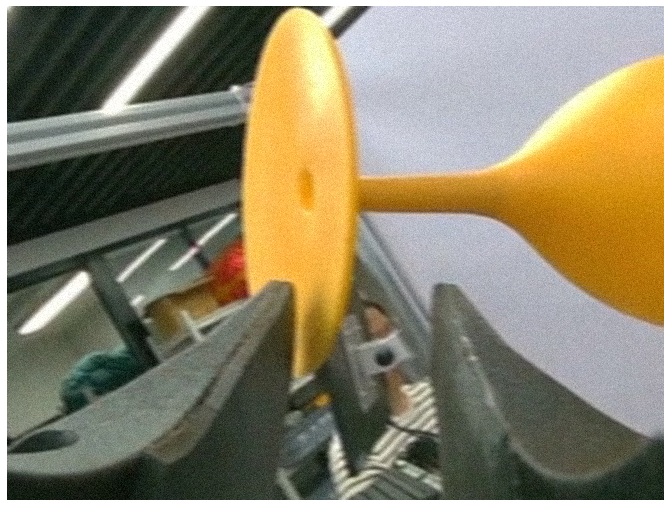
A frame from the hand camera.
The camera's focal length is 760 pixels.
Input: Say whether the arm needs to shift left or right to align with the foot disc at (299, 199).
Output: left
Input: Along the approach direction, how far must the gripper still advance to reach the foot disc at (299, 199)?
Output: about 2.3 centimetres
